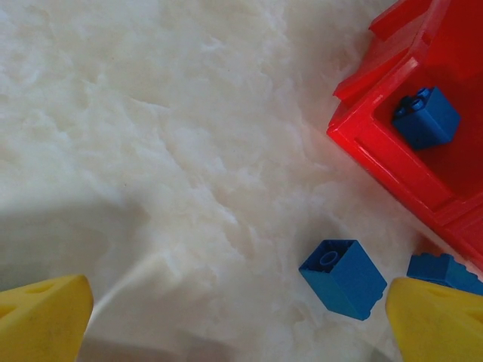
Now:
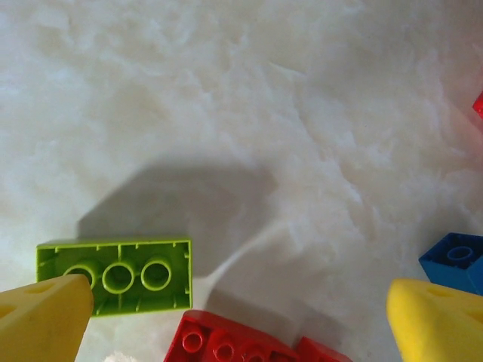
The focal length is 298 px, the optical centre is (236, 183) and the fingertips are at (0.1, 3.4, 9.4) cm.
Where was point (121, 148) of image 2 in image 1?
out of view
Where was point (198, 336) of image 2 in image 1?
out of view
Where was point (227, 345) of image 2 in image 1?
out of view
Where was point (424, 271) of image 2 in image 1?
[305, 279]
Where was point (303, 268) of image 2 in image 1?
[184, 298]
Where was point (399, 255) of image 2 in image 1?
[280, 268]
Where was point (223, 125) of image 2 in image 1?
[84, 163]
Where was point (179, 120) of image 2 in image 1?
[32, 162]
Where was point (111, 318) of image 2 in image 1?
out of view
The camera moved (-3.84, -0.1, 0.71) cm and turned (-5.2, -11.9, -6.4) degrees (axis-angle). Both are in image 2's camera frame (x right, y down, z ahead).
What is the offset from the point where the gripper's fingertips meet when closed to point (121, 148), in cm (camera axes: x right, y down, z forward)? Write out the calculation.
In image 1: out of view, so can't triangulate
Depth ≈ 15.2 cm
Right of the camera = (x − centre x) × depth / focal length = (121 − 236) × 15.2 / 298 = -5.9 cm
Down from the camera = (y − centre y) × depth / focal length = (148 − 183) × 15.2 / 298 = -1.8 cm
Offset = (right, down, depth) − fingertips = (-5.9, -1.8, 15.2) − (0.1, 3.4, 9.4) = (-6.0, -5.2, 5.8) cm
Between the fingers? no
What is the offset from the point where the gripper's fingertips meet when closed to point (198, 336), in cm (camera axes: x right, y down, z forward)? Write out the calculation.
In image 1: out of view, so can't triangulate
Depth ≈ 13.9 cm
Right of the camera = (x − centre x) × depth / focal length = (198 − 236) × 13.9 / 298 = -1.8 cm
Down from the camera = (y − centre y) × depth / focal length = (336 − 183) × 13.9 / 298 = 7.1 cm
Offset = (right, down, depth) − fingertips = (-1.8, 7.1, 13.9) − (0.1, 3.4, 9.4) = (-1.9, 3.7, 4.5) cm
Between the fingers? no
